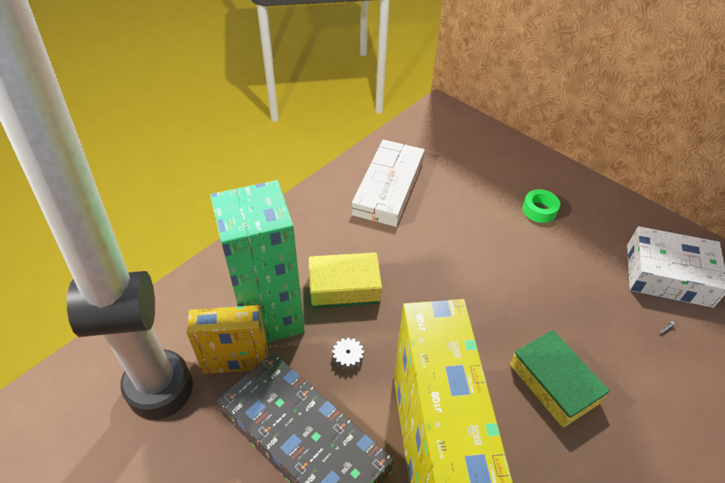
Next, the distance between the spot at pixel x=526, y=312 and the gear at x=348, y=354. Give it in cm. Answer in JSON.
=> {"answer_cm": 24.1}
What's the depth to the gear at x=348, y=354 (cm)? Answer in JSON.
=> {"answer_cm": 68.8}
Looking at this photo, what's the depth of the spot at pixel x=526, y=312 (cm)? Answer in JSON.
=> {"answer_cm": 74.9}
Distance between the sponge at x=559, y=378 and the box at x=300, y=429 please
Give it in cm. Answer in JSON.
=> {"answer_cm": 29.4}
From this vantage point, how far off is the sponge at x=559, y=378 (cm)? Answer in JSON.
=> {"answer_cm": 65.3}
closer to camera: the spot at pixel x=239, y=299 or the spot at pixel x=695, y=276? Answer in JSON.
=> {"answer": "spot at pixel x=239, y=299"}
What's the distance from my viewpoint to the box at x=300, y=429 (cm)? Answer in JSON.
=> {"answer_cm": 60.1}
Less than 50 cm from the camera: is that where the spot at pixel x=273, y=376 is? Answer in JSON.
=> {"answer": false}
